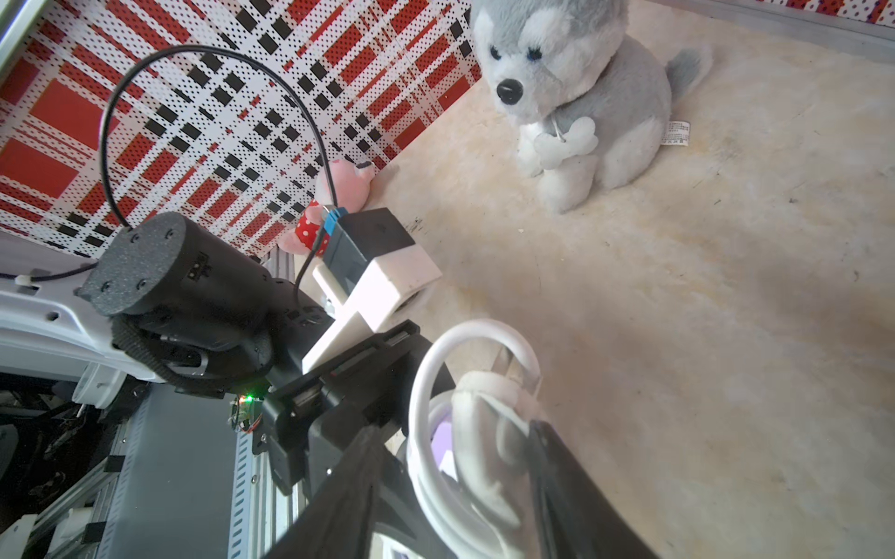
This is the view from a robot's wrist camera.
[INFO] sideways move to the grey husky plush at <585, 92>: 11 centimetres to the right
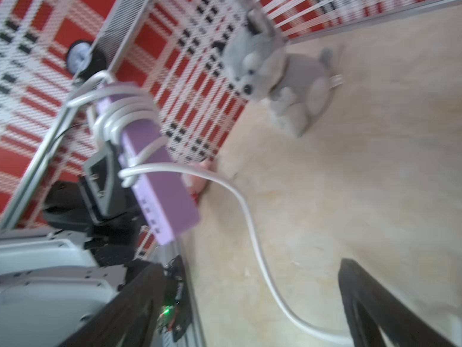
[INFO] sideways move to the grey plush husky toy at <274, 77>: 4 centimetres to the right
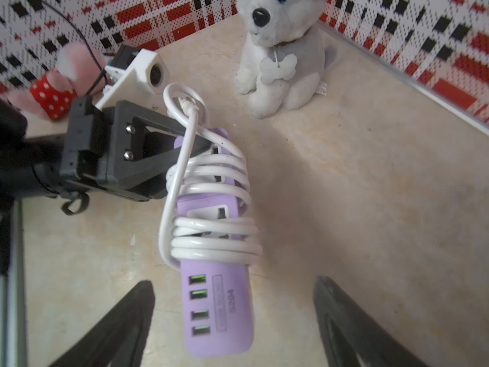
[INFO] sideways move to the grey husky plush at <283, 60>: 7 centimetres to the right
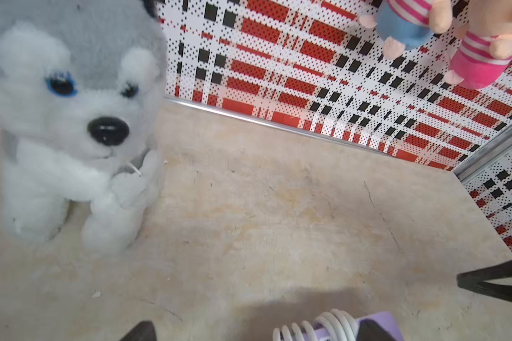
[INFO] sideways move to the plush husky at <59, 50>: 10 centimetres to the left
